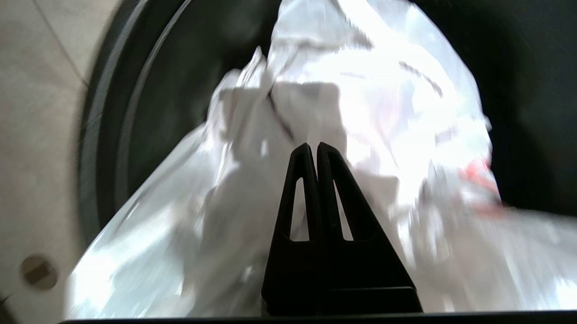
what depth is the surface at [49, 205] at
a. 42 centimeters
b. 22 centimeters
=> a. 42 centimeters
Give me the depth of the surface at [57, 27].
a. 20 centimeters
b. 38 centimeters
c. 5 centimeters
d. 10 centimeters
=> b. 38 centimeters
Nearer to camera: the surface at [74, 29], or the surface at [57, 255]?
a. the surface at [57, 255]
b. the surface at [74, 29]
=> b. the surface at [74, 29]
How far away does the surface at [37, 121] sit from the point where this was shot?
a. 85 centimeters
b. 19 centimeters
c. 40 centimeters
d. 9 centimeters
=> c. 40 centimeters
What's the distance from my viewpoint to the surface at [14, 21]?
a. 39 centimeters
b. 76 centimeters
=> a. 39 centimeters
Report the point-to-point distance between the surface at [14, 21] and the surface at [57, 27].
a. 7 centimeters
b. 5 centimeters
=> a. 7 centimeters
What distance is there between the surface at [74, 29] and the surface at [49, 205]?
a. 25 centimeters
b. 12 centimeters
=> a. 25 centimeters
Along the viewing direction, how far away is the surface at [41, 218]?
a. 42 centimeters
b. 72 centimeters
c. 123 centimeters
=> a. 42 centimeters
